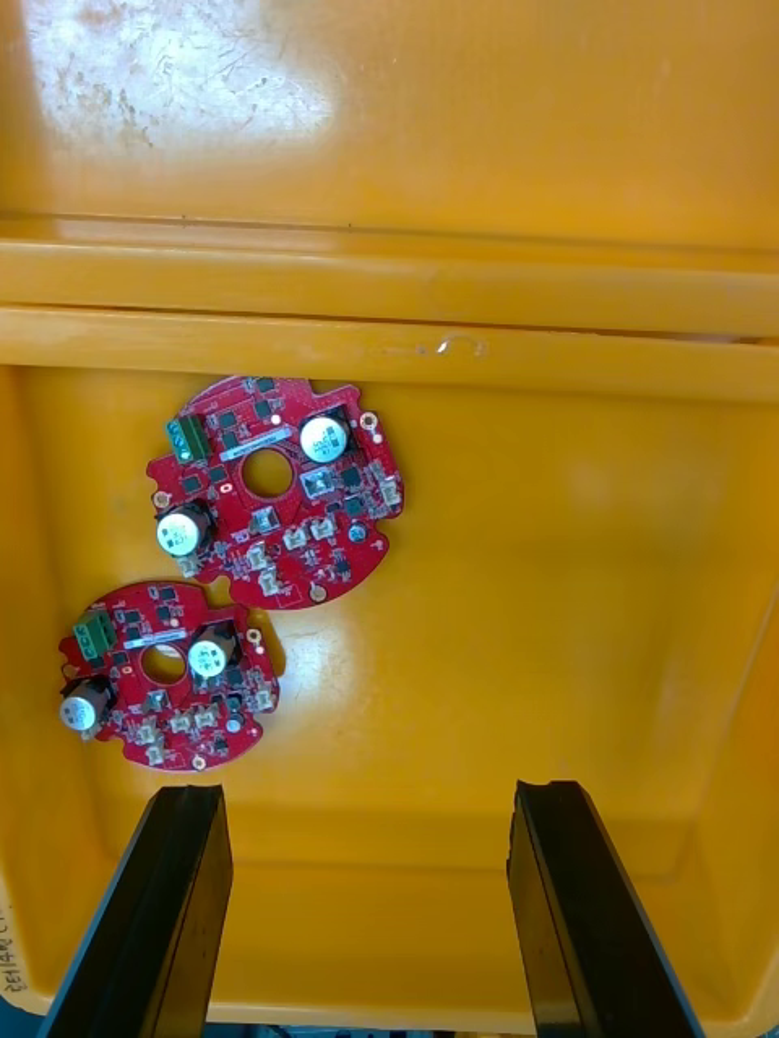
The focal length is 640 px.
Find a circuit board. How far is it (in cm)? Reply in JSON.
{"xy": [341, 466], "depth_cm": 23.3}
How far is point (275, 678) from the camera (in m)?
0.277
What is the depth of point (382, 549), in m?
0.242
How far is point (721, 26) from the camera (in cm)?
18.7
